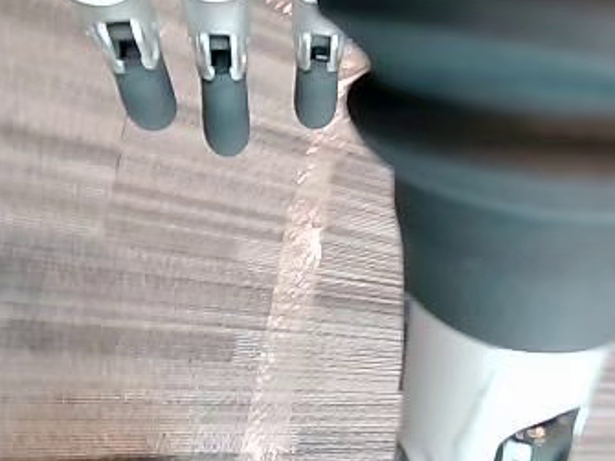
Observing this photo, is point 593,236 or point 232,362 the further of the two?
point 232,362

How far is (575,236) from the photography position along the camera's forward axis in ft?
0.222

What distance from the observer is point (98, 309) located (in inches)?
22.58

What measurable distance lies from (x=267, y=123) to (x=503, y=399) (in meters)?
0.574

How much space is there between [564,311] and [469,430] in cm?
3.4

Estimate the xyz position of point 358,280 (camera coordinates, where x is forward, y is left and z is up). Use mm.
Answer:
(705, -65, -63)

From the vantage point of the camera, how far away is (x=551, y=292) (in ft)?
0.245

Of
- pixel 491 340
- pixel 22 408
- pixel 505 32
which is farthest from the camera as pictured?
pixel 22 408

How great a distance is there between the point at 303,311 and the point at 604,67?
24.94 inches

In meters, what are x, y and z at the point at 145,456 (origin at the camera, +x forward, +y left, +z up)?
(0.602, 0.175, -0.245)

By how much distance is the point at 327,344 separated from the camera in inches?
27.11

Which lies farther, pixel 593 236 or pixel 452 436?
pixel 452 436

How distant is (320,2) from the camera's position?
6.1cm

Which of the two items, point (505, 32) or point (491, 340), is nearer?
point (505, 32)

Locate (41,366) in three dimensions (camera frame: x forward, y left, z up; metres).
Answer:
(0.556, 0.264, -0.135)

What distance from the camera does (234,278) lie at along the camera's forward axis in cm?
63.4

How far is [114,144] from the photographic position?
572 mm

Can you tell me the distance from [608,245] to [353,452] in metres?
0.702

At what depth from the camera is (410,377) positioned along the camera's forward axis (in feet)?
0.327

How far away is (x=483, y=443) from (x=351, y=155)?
0.612 meters

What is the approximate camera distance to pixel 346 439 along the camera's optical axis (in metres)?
0.705

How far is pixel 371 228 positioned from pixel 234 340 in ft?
0.739

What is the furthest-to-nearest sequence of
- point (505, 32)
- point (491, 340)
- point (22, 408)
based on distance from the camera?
point (22, 408) → point (491, 340) → point (505, 32)
